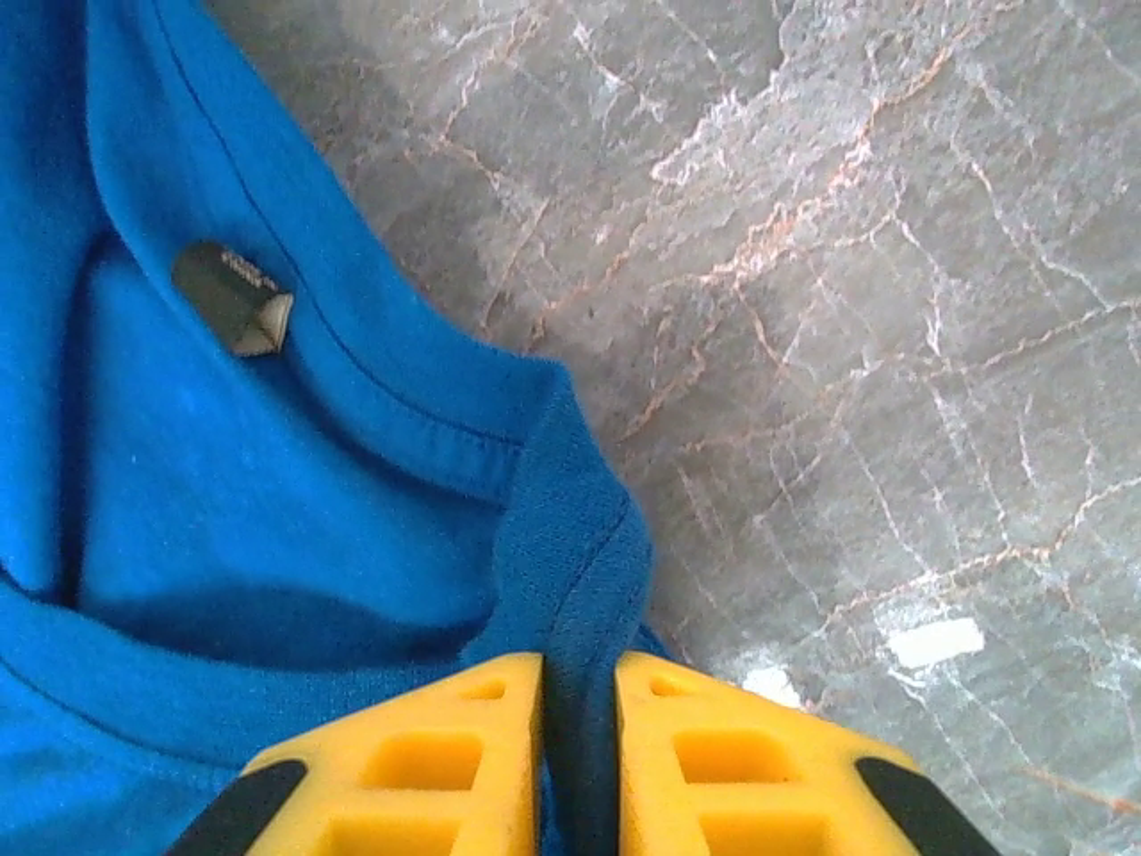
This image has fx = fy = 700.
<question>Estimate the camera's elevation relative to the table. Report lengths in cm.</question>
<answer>13 cm</answer>
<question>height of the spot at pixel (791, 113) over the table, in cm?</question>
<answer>0 cm</answer>
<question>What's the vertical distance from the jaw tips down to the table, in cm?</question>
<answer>5 cm</answer>
